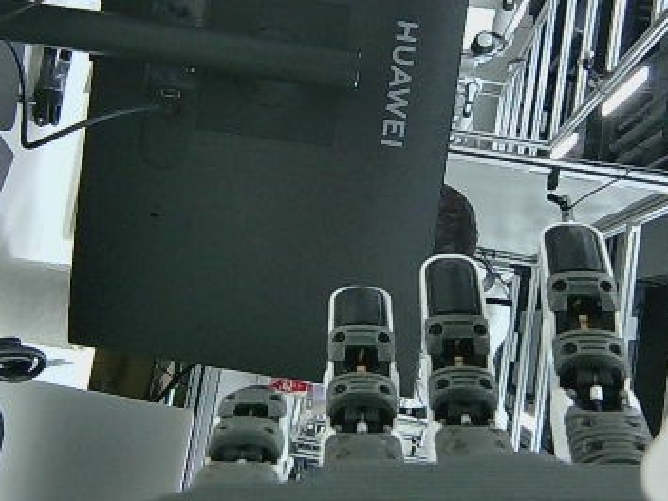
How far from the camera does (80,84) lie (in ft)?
3.19

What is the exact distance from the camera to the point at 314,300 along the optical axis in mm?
760

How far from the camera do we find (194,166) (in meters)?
0.76

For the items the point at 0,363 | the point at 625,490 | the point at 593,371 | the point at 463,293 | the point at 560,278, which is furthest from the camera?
the point at 0,363

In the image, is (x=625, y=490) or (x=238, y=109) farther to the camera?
(x=238, y=109)

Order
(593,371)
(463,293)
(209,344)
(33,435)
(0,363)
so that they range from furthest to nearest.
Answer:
(33,435) > (209,344) > (0,363) > (463,293) > (593,371)

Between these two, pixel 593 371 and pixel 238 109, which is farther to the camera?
pixel 238 109

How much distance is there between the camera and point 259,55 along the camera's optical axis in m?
0.66

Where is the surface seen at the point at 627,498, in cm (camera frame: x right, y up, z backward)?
(3.0, -2.5, -8.8)

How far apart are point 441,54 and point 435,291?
517mm

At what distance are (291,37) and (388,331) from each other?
0.54 metres

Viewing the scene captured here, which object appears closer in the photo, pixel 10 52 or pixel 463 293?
pixel 463 293

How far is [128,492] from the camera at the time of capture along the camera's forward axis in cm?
85.0

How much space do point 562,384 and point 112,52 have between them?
0.56 metres

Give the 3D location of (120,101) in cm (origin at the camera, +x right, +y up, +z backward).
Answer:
(-18.4, 12.9, -76.9)

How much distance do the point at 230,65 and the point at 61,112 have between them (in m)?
0.35

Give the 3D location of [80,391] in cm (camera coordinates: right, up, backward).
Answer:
(-24.6, -13.7, -87.6)

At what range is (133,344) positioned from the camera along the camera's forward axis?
791mm

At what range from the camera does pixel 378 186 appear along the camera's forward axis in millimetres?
741

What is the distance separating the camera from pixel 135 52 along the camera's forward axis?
0.67 m

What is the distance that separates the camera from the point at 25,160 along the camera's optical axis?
35.72 inches

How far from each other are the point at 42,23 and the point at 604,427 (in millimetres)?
596

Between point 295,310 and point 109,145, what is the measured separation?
216 mm
